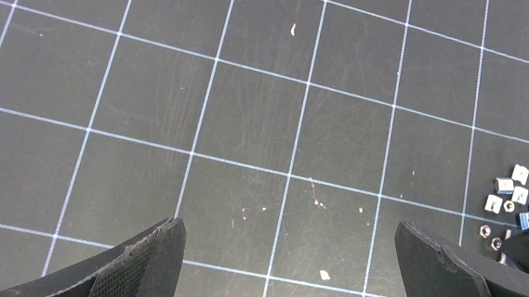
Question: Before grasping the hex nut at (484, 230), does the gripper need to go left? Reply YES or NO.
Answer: NO

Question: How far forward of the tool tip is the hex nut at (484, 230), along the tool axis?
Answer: Approximately 14.5 cm

